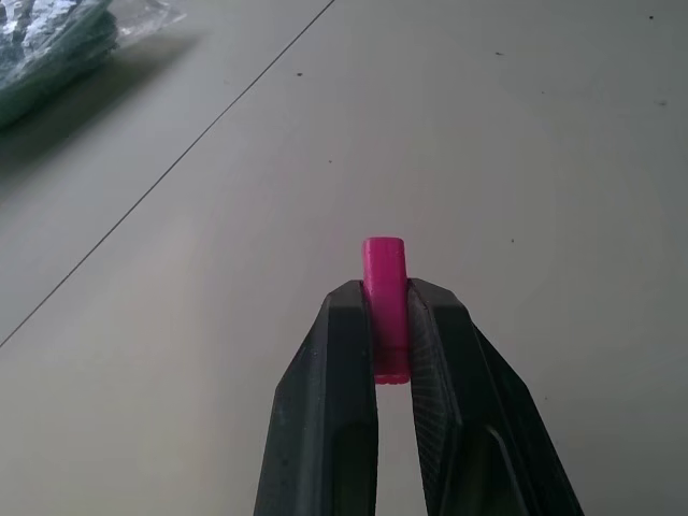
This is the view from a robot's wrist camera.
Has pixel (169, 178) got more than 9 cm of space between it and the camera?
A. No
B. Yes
B

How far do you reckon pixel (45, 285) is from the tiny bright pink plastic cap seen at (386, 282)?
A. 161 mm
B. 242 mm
A

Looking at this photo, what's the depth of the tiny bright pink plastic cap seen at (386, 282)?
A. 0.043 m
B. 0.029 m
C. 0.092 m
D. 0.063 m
C

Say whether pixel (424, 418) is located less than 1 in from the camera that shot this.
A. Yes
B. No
B

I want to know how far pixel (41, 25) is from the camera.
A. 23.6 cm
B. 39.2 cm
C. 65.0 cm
A

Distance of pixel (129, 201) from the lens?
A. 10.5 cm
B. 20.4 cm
B

